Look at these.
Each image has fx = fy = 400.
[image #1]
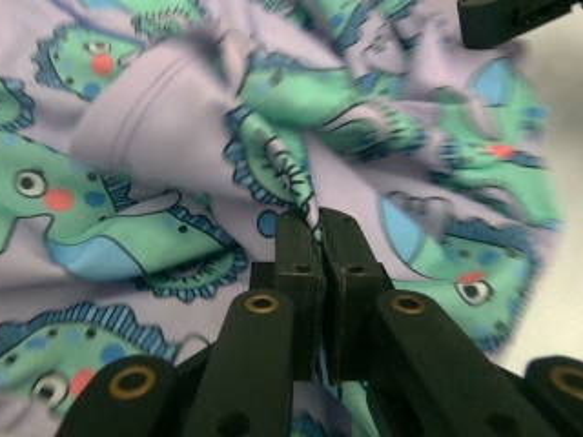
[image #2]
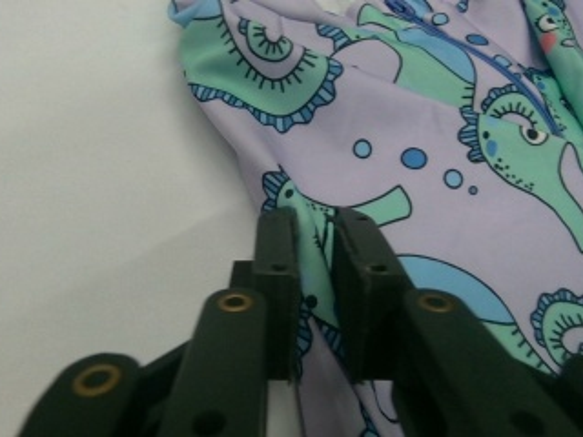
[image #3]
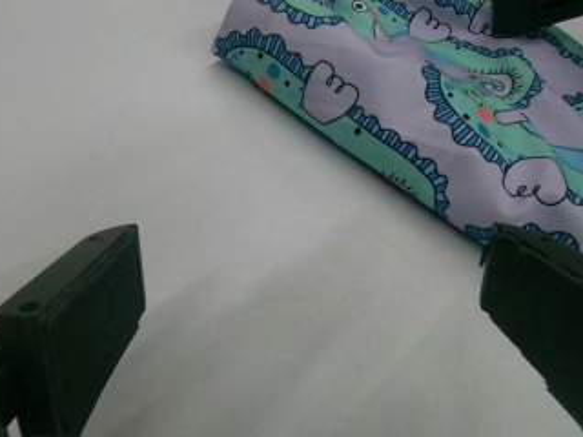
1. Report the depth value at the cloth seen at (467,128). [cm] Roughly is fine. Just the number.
15
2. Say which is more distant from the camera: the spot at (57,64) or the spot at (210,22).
spot at (210,22)
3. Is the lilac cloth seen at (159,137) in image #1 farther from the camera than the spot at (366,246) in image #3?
no
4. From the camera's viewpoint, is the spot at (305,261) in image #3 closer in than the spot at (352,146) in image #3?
yes
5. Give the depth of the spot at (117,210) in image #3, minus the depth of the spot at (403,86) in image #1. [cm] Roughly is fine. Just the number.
-4
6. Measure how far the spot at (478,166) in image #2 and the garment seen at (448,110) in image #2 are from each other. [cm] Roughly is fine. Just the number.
2
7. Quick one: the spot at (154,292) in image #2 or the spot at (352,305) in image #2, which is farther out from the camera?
spot at (154,292) in image #2
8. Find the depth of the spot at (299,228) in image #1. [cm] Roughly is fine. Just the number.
10
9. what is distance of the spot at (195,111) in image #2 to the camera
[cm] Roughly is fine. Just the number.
13
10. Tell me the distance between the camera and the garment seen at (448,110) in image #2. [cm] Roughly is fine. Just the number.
12
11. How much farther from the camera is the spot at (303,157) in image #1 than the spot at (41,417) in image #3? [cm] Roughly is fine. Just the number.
6
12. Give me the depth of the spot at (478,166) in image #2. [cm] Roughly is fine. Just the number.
11
